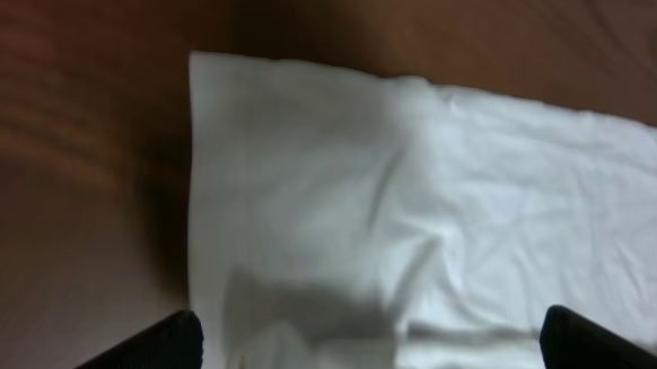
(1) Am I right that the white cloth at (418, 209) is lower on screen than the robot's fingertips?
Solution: no
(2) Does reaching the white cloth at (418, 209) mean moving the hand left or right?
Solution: right
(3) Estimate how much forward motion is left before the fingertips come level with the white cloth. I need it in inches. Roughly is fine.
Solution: 5 in
